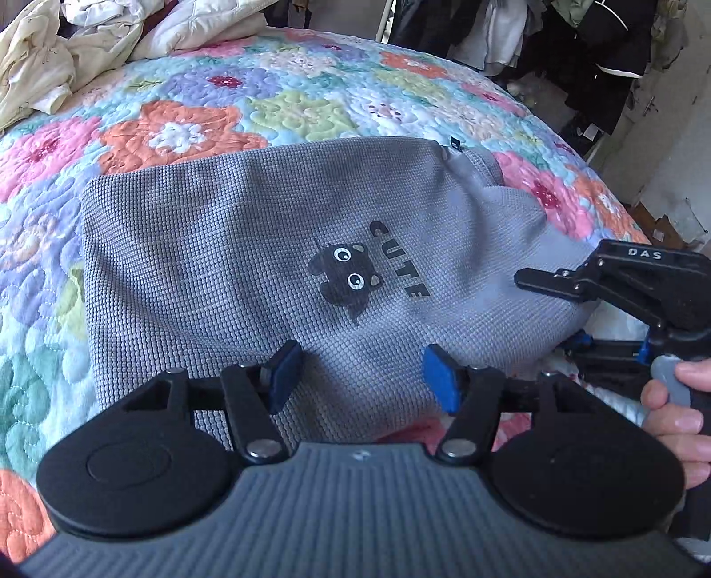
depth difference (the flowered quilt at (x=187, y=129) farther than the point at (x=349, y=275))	7 cm
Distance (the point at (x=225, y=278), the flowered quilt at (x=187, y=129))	20 cm
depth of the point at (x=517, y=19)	89 cm
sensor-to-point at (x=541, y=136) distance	49 cm
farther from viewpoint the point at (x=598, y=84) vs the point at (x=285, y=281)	The point at (x=598, y=84)
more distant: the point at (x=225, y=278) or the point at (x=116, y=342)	The point at (x=225, y=278)
